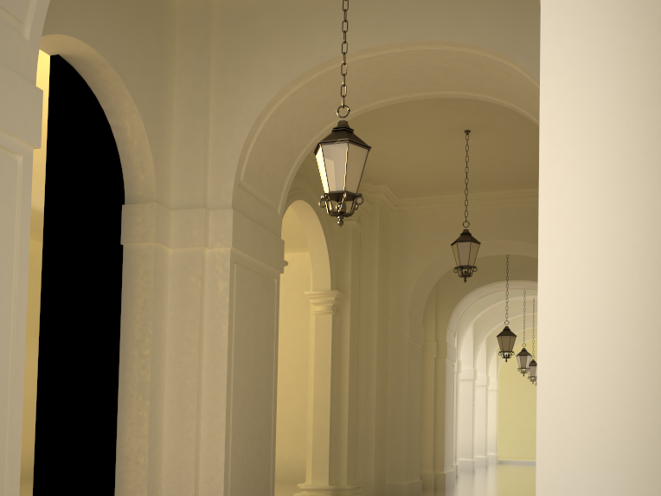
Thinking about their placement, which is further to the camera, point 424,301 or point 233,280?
point 424,301

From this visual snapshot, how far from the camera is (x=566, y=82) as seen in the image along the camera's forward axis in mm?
3064

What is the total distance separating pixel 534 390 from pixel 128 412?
117 ft

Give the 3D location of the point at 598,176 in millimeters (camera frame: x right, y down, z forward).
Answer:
(1011, -266, 2939)

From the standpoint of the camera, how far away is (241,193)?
888 centimetres

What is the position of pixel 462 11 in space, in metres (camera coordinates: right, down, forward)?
(1.34, -2.35, 8.24)

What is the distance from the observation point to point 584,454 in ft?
8.90

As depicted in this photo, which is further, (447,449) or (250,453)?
(447,449)

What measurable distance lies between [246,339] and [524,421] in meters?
34.7

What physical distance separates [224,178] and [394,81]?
7.53 feet

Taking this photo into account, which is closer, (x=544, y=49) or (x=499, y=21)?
(x=544, y=49)

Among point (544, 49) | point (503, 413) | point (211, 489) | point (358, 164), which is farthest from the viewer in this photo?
point (503, 413)

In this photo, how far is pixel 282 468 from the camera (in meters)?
21.3

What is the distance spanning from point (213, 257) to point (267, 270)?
104 cm

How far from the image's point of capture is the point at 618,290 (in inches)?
111

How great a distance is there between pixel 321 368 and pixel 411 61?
23.9 feet

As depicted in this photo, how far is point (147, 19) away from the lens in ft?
28.4

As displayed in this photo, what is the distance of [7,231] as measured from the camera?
5.33m

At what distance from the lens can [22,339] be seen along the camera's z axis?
5338 mm

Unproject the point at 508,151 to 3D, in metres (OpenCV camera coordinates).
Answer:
(3.18, -1.68, 14.04)

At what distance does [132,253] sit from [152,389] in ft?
4.97

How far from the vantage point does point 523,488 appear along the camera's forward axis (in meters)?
20.2

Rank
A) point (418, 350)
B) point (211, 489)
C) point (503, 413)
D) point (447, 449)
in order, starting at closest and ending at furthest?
point (211, 489)
point (418, 350)
point (447, 449)
point (503, 413)
